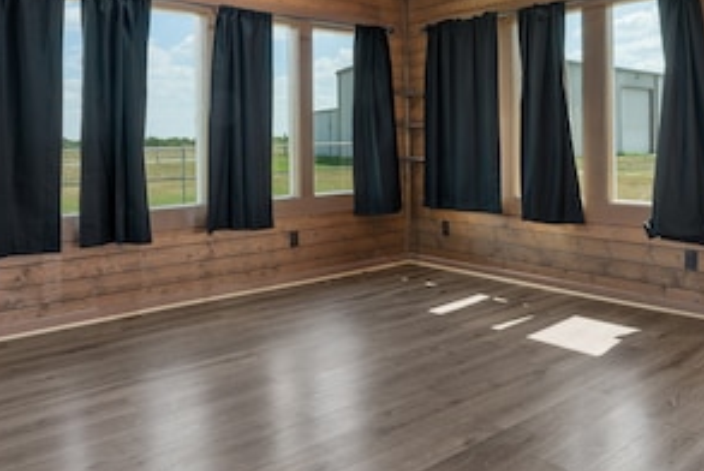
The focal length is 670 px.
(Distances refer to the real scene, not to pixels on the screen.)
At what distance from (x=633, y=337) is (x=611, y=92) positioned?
5.97 feet

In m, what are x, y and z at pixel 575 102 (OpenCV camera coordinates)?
(1.69, -1.02, 4.89)

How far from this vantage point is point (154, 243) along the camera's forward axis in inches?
189

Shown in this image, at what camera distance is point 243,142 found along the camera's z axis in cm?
499

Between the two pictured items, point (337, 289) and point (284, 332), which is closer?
point (284, 332)

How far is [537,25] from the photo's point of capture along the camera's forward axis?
4.86m

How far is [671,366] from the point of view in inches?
134

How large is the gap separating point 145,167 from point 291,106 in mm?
1388

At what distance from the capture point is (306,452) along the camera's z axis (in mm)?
2611

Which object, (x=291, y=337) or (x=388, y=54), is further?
(x=388, y=54)

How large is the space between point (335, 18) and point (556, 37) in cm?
187

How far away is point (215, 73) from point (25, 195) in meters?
1.53

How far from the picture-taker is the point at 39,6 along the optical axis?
13.3ft

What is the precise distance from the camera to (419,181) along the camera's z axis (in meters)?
6.22

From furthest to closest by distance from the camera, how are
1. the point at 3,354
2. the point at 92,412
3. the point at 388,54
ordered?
the point at 388,54 → the point at 3,354 → the point at 92,412

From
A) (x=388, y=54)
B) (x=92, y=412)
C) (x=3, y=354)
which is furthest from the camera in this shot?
(x=388, y=54)

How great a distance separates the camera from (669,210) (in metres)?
4.23

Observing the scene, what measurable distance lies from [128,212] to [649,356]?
3.30 meters

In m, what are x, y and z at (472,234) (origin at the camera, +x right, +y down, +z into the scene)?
(1.05, -0.03, 5.78)

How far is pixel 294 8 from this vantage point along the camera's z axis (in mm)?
5295

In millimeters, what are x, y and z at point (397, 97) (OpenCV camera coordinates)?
(436, -1302, 6122)

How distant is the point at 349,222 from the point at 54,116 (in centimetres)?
257

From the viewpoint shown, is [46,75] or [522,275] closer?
[46,75]
